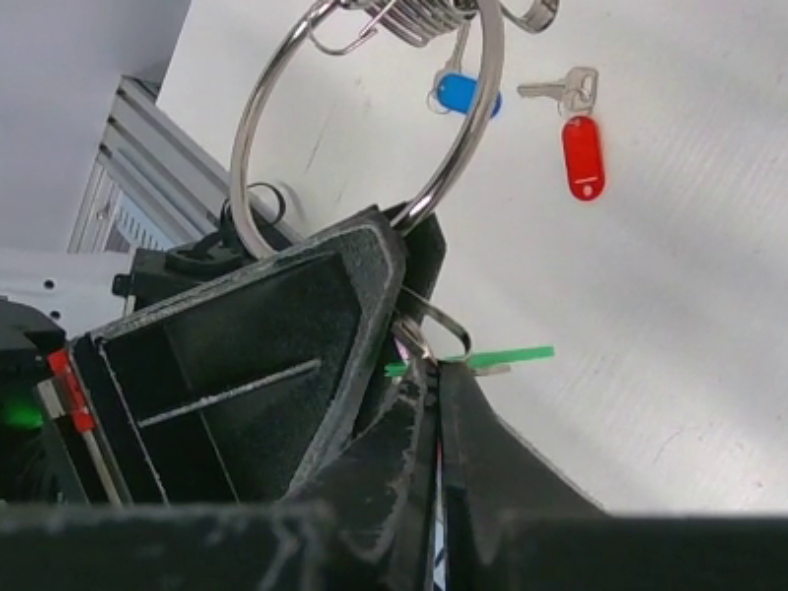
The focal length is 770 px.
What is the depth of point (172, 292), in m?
0.452
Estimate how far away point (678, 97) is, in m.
0.409
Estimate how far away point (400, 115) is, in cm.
52.4
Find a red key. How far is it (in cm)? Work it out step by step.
Pixel: (584, 144)
Endpoints: (578, 116), (589, 200)
Size in pixels = sqrt((589 - 578)**2 + (200 - 116)**2) = 85 px
Real size ~ 4.8 cm
Depth = focal length * real size / size in pixels = 770 * 4.8 / 85 = 43.5 cm
